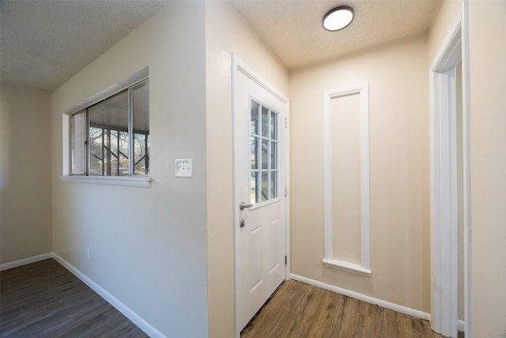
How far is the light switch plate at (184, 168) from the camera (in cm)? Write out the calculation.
Endpoints: (183, 158), (183, 177)
Actual size ≈ 12.2 cm
Size in pixels = 177 − 158 = 19 px
Focal length ≈ 200 px
Distance from the camera = focal length × actual size / size in pixels = 200 × 12.2 / 19 = 128.4 cm
